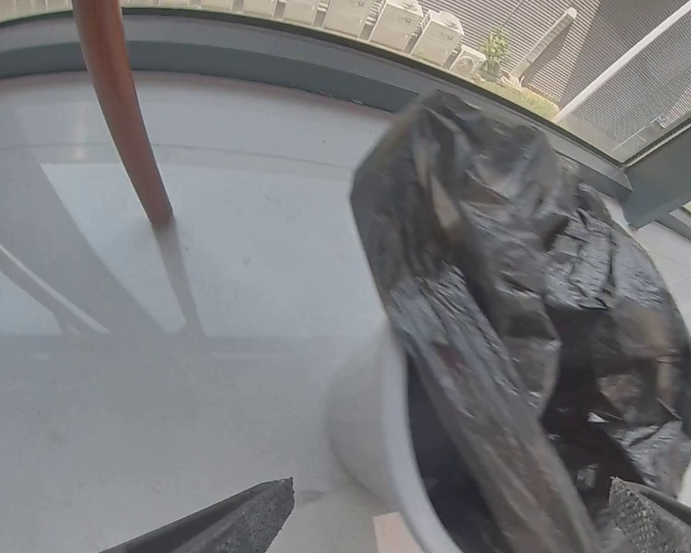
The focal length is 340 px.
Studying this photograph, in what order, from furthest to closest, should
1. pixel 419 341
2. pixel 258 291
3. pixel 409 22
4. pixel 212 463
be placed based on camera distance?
pixel 409 22, pixel 258 291, pixel 212 463, pixel 419 341

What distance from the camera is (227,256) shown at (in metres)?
0.371

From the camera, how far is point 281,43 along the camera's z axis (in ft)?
1.549

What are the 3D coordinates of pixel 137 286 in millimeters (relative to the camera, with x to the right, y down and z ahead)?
(-213, 5, 333)

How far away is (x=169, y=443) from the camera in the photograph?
283 millimetres

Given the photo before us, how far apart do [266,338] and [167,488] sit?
0.171 m

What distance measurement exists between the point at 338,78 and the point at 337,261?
0.296 metres

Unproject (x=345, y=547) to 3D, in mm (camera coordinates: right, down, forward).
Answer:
(-15, 264, 274)

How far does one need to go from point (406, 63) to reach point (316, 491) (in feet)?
2.078

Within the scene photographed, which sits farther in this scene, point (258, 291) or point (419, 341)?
point (258, 291)

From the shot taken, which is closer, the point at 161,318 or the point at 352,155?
the point at 161,318

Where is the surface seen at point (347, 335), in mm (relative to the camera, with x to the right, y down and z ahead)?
(1, 64, 369)

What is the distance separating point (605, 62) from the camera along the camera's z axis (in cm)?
45.9

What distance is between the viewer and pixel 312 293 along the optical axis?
379mm

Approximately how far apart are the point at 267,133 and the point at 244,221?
142 millimetres

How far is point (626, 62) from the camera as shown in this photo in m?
0.443

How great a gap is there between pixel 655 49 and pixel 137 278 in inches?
34.58

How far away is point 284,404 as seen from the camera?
323 millimetres

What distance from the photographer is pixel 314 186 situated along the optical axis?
43.8 centimetres

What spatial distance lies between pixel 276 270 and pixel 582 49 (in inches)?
24.87

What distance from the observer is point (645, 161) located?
2.030 feet

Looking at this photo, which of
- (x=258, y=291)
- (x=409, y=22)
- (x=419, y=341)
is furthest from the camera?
(x=409, y=22)

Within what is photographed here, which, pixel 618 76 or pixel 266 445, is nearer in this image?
pixel 266 445
